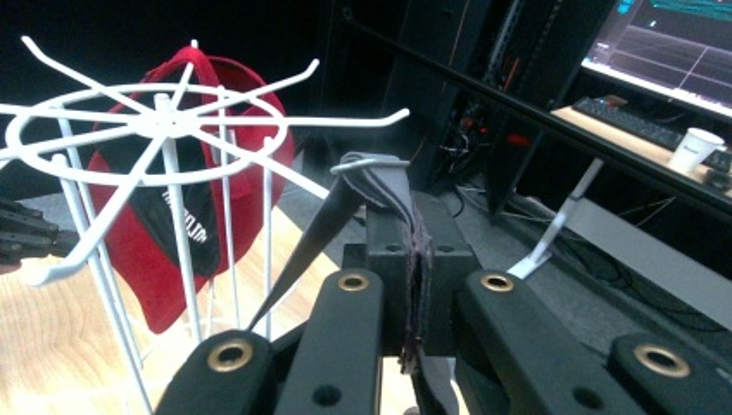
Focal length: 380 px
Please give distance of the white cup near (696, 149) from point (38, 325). roughly 133.1 centimeters
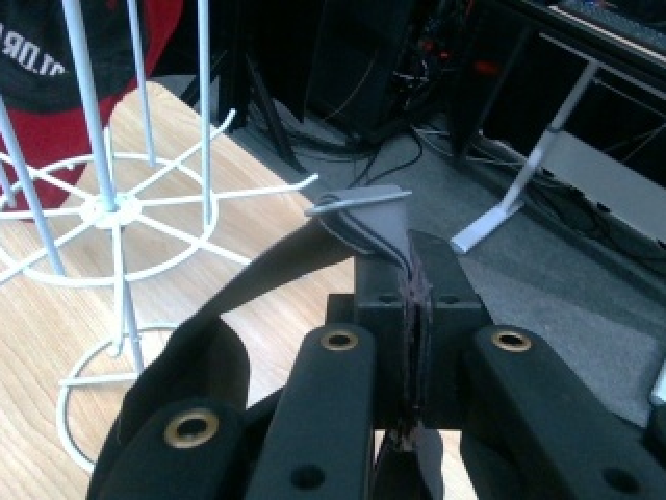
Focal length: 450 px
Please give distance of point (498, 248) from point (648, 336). roughly 55.5 centimeters
